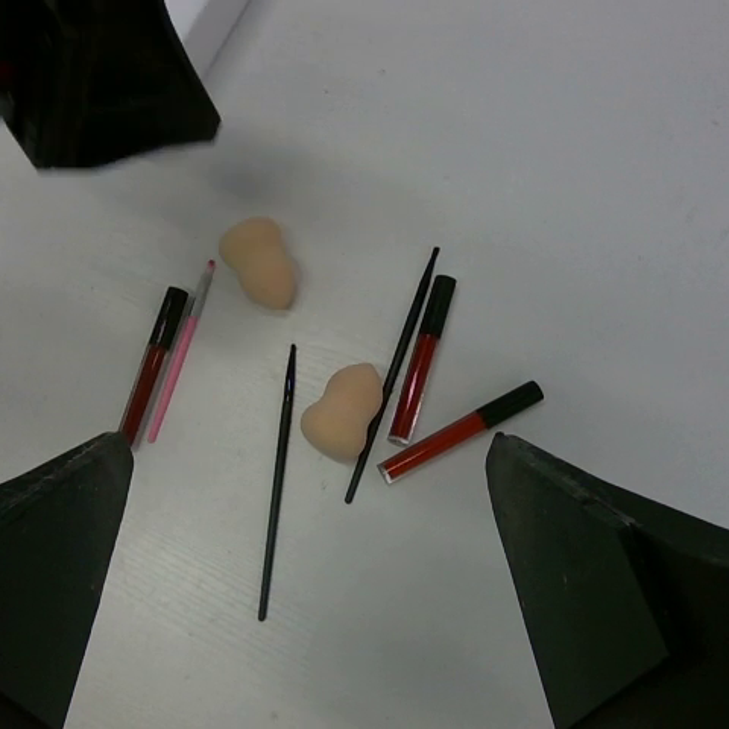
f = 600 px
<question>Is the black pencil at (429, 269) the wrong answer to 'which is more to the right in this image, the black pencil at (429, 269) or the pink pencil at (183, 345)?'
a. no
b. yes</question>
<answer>a</answer>
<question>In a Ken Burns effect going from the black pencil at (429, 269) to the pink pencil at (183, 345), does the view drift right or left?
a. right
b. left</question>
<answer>b</answer>
